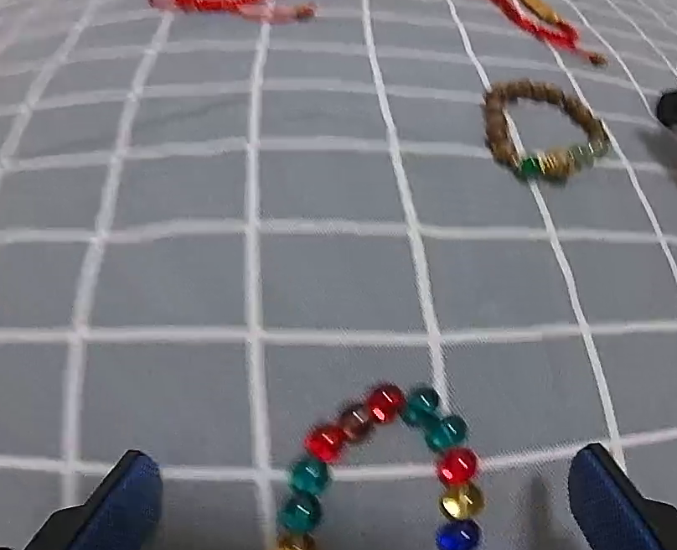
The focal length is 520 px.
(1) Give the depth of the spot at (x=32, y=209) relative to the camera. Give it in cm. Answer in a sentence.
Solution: From where the picture was taken, the spot at (x=32, y=209) is about 15.4 centimetres away.
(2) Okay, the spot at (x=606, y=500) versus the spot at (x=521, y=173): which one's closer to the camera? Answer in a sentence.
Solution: Between the spot at (x=521, y=173) and the spot at (x=606, y=500), the nearer to the camera turns out to be the spot at (x=606, y=500).
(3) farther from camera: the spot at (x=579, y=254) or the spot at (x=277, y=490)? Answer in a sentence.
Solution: Between the spot at (x=579, y=254) and the spot at (x=277, y=490), the one lying at greater depth is the spot at (x=579, y=254).
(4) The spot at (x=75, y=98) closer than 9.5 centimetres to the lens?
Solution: Nope.
